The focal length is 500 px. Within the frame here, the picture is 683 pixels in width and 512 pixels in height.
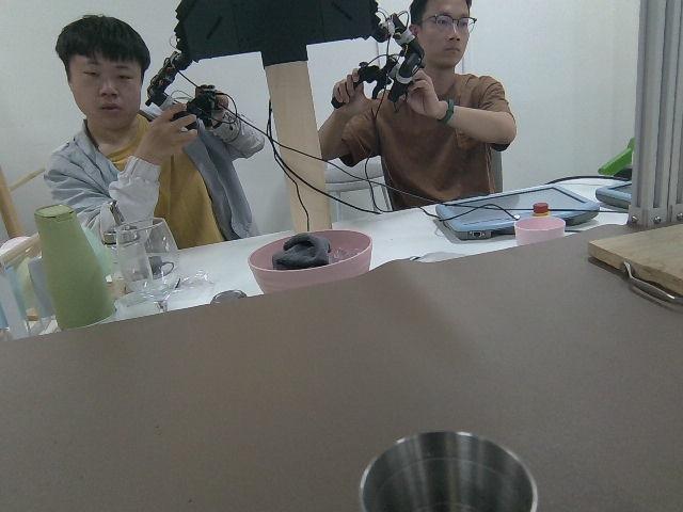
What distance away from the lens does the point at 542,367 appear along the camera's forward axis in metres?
0.38

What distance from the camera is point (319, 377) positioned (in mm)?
413

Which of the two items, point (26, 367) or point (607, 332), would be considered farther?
point (26, 367)

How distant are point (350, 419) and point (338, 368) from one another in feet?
0.23

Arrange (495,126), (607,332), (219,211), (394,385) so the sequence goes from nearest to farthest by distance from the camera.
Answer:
(394,385) < (607,332) < (495,126) < (219,211)

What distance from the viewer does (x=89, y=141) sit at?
4.107 feet

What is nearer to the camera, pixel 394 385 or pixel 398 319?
pixel 394 385

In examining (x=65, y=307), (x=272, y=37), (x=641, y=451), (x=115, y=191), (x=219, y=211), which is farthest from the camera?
(x=219, y=211)

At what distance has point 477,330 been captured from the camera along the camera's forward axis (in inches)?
17.68

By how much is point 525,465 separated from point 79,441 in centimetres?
31.7

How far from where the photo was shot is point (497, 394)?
35.8cm

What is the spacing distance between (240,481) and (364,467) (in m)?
0.08

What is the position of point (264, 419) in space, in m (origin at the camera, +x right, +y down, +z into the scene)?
(-0.058, 0.119, 0.368)

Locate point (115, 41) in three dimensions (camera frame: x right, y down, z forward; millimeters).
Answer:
(-513, -494, 1121)

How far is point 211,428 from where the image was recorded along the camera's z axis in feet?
1.20

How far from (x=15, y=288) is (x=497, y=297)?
644 millimetres

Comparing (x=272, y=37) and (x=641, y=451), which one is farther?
(x=272, y=37)

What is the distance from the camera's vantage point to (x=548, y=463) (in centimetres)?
29.0

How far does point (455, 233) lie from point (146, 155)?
731mm

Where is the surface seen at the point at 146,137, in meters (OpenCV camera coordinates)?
(-0.458, -0.286, 1.163)

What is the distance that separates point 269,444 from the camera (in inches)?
13.43

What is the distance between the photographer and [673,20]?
53.9 cm

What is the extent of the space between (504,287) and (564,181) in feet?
3.14
